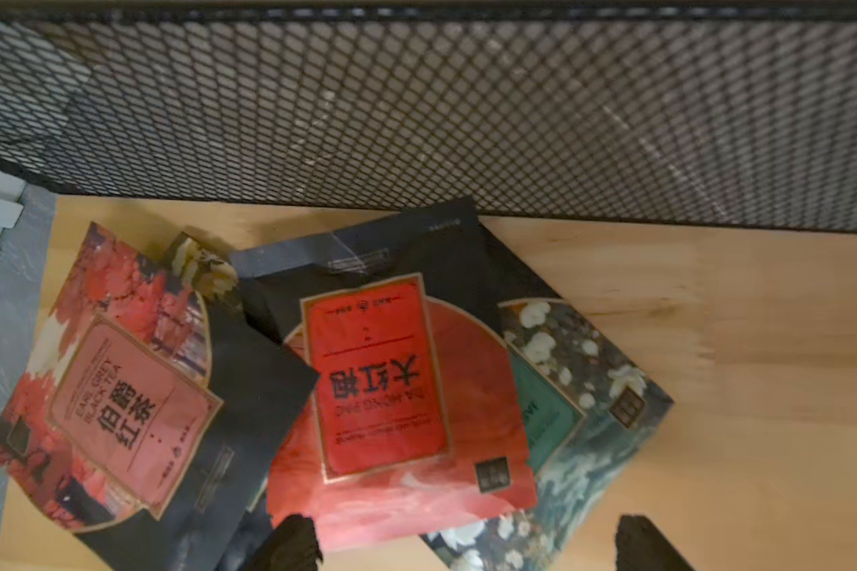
Q: Could you tell me how far to the left or right the tea bags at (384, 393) is from the fingers? Report lengths in mm.
A: Left by 23 millimeters.
Q: What's the along-axis gap between the gripper tips and the tea bags? Report lengths in mm.
A: Approximately 45 millimeters.
